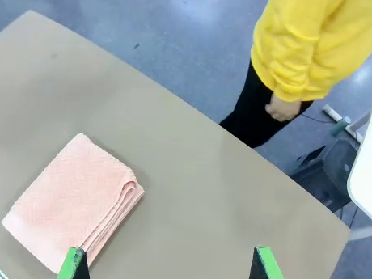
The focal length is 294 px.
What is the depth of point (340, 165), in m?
1.212
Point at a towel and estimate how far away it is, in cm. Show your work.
Pixel: (75, 201)
Endpoints: (39, 175), (109, 237)
Apparent span = sqrt((109 - 39)**2 + (237 - 175)**2) = 94 px
Actual span ~ 19.9 cm
Distance from the camera = focal length * actual span / apparent span = 294 * 19.9 / 94 = 62.2 cm
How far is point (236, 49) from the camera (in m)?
1.904
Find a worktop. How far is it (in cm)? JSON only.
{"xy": [222, 214], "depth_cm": 64.8}
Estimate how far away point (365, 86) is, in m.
1.907
